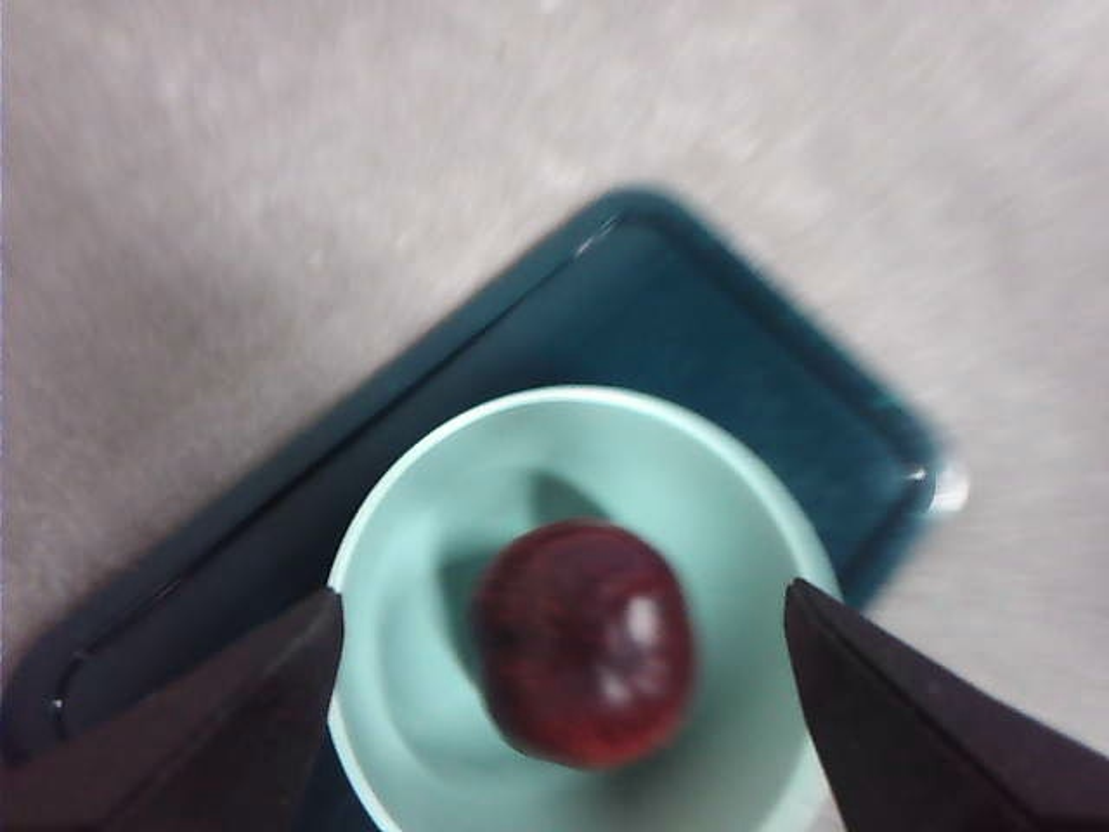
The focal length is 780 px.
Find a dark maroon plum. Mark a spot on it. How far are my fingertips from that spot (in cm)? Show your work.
Where the fingertips would meet: pixel (574, 606), depth ≈ 12.3 cm
Dark maroon plum: pixel (583, 633), depth ≈ 18.5 cm
Forward = object depth - fingertip depth = 18.5 - 12.3 = 6.2 cm
Right of the fingertips ≈ 0.3 cm
Down from the fingertips ≈ 2.1 cm
Straight-line distance = √(forward² + right² + down²) = √(6.2² + 0.3² + 2.1²) = 6.6 cm
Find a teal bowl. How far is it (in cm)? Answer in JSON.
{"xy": [525, 460], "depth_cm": 22.8}
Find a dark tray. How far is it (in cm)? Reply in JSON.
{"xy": [633, 299], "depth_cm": 28.3}
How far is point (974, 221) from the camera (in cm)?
32.6
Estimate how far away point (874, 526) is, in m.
0.267
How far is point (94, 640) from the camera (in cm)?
21.5
